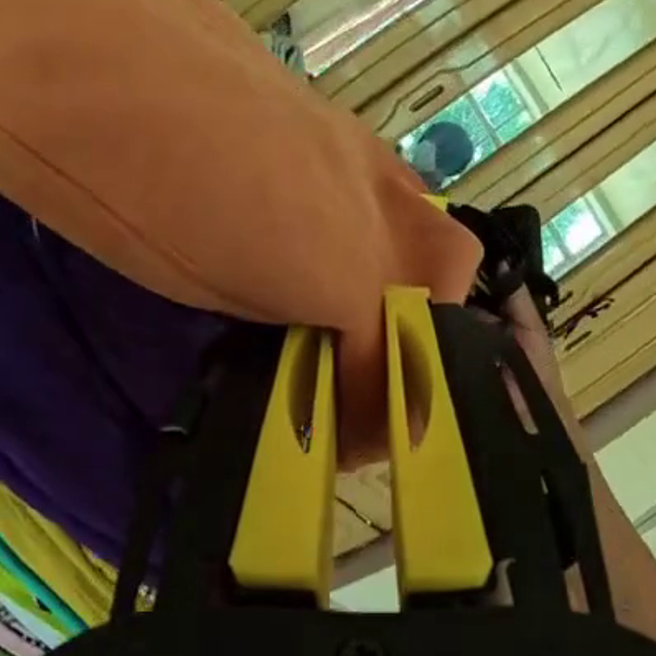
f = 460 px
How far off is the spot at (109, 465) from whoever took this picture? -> About 19.2 cm
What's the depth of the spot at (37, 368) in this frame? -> About 18.4 cm
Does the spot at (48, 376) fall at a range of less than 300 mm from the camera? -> Yep
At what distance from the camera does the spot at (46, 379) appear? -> About 18.6 cm
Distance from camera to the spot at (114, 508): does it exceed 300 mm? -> Nope
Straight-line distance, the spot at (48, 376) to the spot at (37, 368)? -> About 0.6 cm
